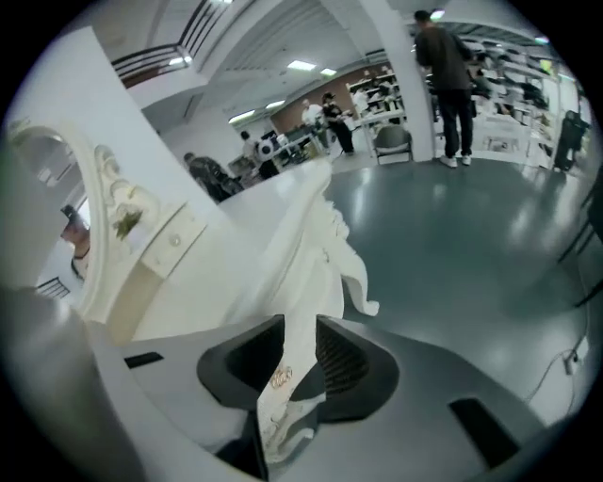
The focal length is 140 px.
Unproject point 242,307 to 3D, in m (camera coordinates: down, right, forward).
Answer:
(0.050, -0.047, 0.101)

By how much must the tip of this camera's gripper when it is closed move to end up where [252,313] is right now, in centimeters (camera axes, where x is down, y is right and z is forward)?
(0.4, -3.3, -0.1)

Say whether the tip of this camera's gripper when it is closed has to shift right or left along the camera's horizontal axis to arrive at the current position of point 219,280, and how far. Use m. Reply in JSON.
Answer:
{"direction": "left", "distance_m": 0.087}

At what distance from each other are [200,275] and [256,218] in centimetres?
11.6

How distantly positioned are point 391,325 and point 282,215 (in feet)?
2.165

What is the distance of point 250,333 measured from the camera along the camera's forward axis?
7.2 cm

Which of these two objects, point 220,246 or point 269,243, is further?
point 220,246

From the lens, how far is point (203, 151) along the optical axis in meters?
2.489

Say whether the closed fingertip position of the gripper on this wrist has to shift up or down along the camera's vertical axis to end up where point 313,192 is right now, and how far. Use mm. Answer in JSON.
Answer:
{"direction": "up", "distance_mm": 123}

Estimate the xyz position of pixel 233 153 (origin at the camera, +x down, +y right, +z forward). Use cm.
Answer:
(-233.1, -178.6, 307.6)

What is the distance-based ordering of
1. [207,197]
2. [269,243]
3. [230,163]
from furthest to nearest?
[230,163], [207,197], [269,243]

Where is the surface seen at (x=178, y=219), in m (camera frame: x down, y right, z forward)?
(-0.056, -0.284, 0.262)

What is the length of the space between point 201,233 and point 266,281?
30.8 centimetres

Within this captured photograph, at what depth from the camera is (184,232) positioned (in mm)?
273

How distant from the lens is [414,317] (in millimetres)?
474

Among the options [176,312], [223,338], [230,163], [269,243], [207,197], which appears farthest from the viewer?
[230,163]

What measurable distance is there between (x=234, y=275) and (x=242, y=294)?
0.035m

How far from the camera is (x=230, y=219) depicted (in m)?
0.258

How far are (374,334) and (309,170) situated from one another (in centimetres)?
22.0

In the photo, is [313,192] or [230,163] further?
[230,163]

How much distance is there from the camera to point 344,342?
70mm

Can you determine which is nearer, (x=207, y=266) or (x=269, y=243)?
(x=269, y=243)

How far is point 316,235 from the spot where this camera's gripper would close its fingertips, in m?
0.155

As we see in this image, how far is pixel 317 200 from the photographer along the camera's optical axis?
232 mm

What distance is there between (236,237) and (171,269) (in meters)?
0.234

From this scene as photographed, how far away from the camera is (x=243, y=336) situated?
6.8cm

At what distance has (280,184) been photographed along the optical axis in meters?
0.234
